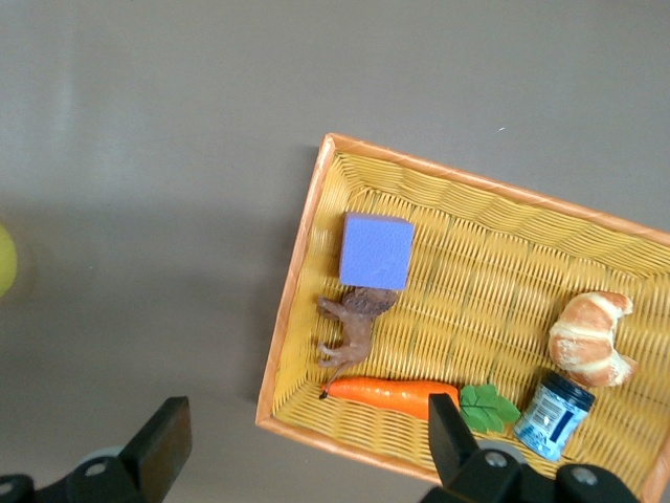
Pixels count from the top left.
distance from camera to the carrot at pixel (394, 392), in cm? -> 41.6 cm.
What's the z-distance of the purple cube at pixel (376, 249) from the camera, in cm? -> Depth: 35.8 cm.
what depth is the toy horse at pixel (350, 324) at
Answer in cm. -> Roughly 40.2 cm from the viewpoint.
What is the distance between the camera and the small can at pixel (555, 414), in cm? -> I'd estimate 39.5 cm.
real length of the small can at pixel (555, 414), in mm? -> Roughly 78 mm at its longest.
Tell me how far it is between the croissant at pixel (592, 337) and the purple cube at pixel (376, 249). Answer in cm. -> 22.6 cm
